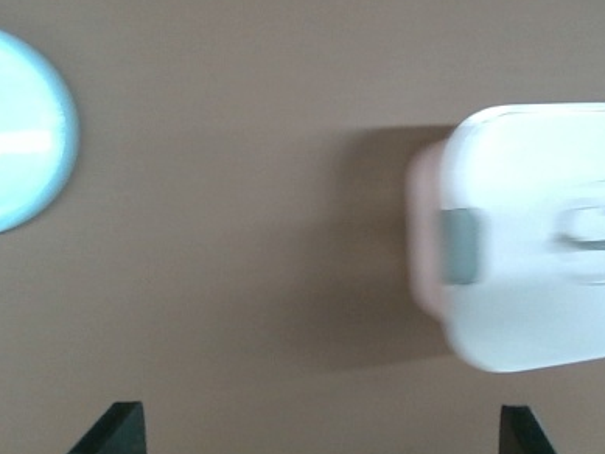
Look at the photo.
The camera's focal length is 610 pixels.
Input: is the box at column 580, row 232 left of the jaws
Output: no
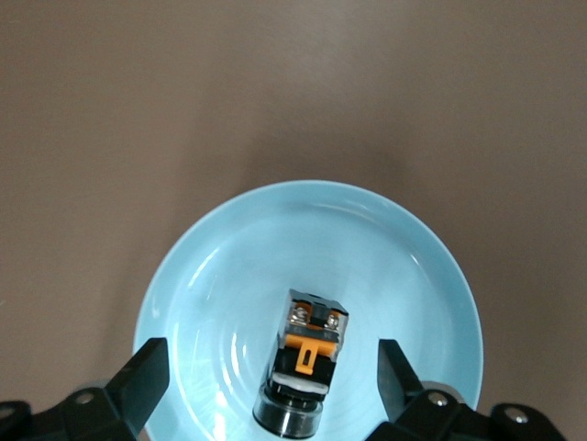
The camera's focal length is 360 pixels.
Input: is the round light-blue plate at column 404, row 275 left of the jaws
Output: no
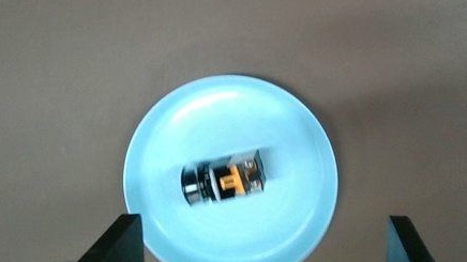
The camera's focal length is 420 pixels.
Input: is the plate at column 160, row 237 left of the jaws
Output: yes
